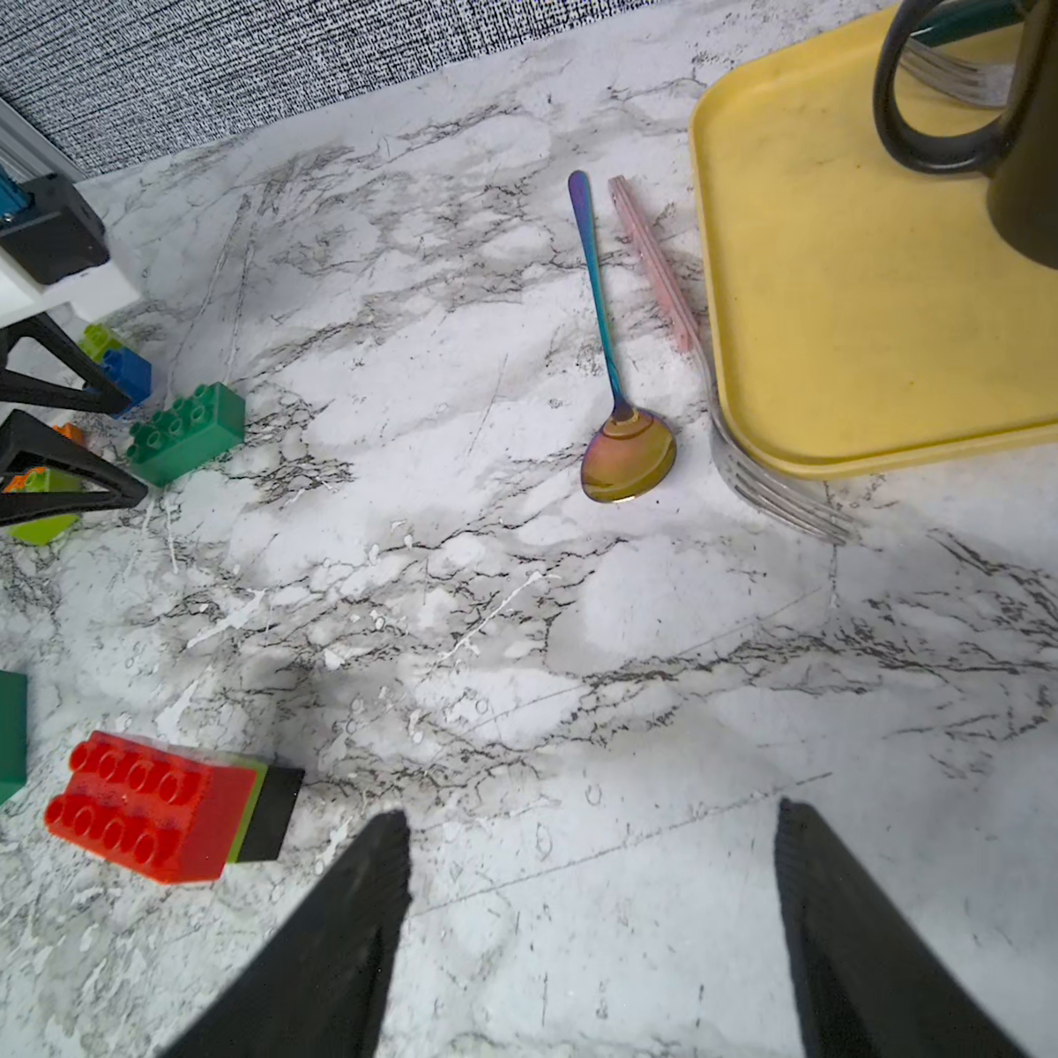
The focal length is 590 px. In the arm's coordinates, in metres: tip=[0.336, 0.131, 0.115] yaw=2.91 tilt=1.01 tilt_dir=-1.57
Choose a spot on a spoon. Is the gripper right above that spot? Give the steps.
Spoon: pixel (634, 446)
Spot straight below the gripper: (707, 857)
Error right in the picture ≈ -0.013 m
Error up in the picture ≈ 0.135 m
Picture right, in the arm's axes = (cos(yaw), sin(yaw)) = (cos(2.91), sin(2.91)) = (-0.973, 0.230)
Picture up, in the arm's axes = (-sin(yaw), cos(yaw)) = (-0.230, -0.973)
Move = error right * picture right + error up * picture up = -0.013 * (-0.973, 0.230) + 0.135 * (-0.230, -0.973) = (-0.018, -0.134) m
New position = tip + move = (0.336, 0.131) + (-0.018, -0.134) = (0.318, -0.003) m
Length of the move = sqrt((-0.018)^2 + (-0.134)^2) = 0.135 m
Lined up (within 0.02 m)? 0.135 >= 0.02, so no
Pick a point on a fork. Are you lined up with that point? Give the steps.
Fork: pixel (763, 487)
Spot straight below the gripper: (707, 857)
Error right in the picture ≈ 0.032 m
Error up in the picture ≈ 0.107 m
Picture right, in the arm's axes = (cos(yaw), sin(yaw)) = (cos(2.91), sin(2.91)) = (-0.973, 0.230)
Picture up, in the arm's axes = (-sin(yaw), cos(yaw)) = (-0.230, -0.973)
Move = error right * picture right + error up * picture up = 0.032 * (-0.973, 0.230) + 0.107 * (-0.230, -0.973) = (-0.056, -0.097) m
New position = tip + move = (0.336, 0.131) + (-0.056, -0.097) = (0.280, 0.034) m
Length of the move = sqrt((-0.056)^2 + (-0.097)^2) = 0.112 m
Lined up (within 0.02 m)? 0.112 >= 0.02, so no
